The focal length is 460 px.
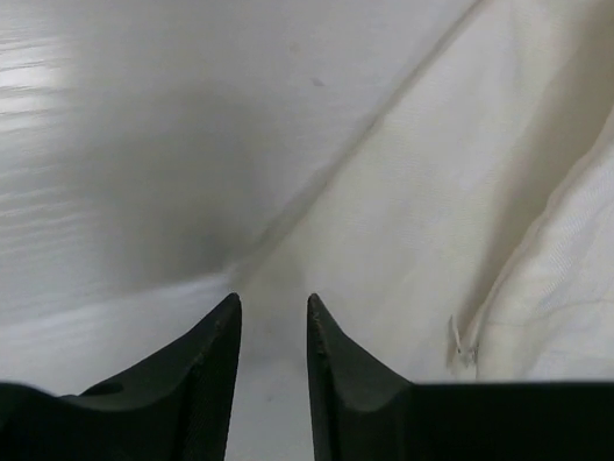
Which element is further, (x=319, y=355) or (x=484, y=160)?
(x=484, y=160)

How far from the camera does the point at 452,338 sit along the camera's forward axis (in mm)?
210

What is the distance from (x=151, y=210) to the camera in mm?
143

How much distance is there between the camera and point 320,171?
0.16 metres

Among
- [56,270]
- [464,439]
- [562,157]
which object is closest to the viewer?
[464,439]

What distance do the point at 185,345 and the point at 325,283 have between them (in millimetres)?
86

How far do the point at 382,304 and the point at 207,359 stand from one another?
112 mm

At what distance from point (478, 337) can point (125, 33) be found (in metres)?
0.18

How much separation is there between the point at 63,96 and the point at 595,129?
200 mm

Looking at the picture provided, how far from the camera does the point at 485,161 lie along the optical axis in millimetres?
183

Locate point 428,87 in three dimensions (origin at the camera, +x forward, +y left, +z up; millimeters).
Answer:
(163, -42, 50)

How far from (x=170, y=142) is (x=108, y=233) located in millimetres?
34

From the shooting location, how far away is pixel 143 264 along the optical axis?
5.84 inches

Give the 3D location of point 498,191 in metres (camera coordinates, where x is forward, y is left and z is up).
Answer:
(0.189, -0.078, 0.016)

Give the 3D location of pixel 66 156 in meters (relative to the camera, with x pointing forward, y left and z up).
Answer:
(0.128, 0.069, 0.021)

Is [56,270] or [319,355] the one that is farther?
[56,270]

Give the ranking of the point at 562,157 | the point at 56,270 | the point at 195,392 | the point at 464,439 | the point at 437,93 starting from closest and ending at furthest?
the point at 464,439
the point at 195,392
the point at 56,270
the point at 437,93
the point at 562,157

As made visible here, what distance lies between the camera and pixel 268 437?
19.6cm

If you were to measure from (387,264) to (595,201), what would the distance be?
0.08m

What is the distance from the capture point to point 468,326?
210 millimetres

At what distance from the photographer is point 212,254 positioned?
15.6cm

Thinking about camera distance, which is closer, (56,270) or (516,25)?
(56,270)

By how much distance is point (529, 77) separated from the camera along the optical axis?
0.18 metres
